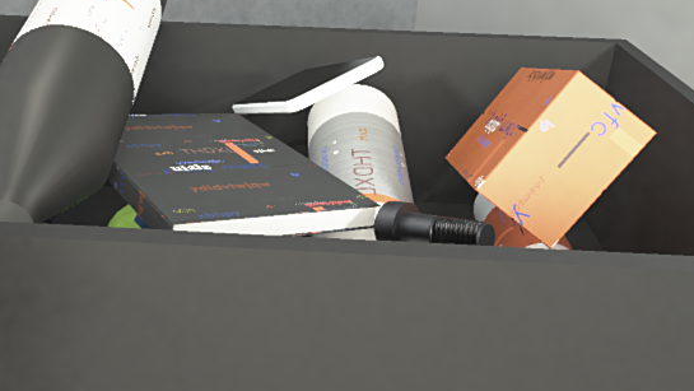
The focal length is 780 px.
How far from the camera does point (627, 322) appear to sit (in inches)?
14.80

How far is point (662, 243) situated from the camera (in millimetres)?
612

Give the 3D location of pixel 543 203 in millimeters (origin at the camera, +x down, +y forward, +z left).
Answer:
(5, 503, -122)

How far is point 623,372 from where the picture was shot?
389mm

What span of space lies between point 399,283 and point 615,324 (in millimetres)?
103

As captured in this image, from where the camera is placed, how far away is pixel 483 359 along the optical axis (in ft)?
1.257

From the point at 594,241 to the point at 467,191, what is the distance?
0.123m

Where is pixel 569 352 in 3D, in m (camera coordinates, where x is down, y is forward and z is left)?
(0.074, 0.383, -0.105)

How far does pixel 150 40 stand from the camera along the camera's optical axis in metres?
0.562

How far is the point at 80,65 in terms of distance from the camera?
1.491ft

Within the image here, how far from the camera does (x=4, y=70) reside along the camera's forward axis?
443 millimetres

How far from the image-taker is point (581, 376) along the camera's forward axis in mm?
389
